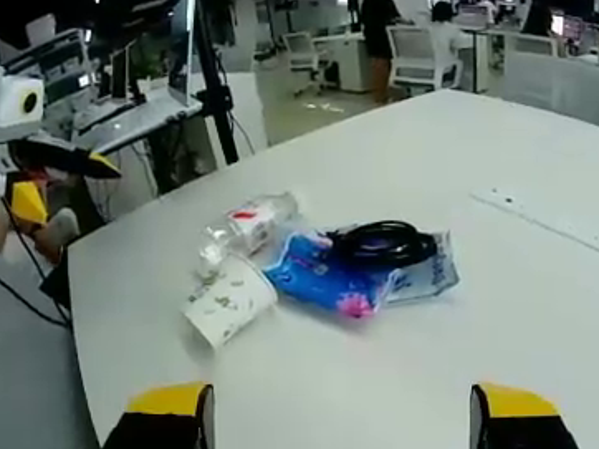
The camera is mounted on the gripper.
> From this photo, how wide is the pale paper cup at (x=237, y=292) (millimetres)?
About 53mm across.
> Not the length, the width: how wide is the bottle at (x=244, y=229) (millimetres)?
Somewhere near 58mm.
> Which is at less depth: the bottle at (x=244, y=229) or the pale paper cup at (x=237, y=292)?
It looks like the pale paper cup is nearer.
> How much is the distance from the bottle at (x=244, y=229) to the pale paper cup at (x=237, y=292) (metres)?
I'd say 0.12m.
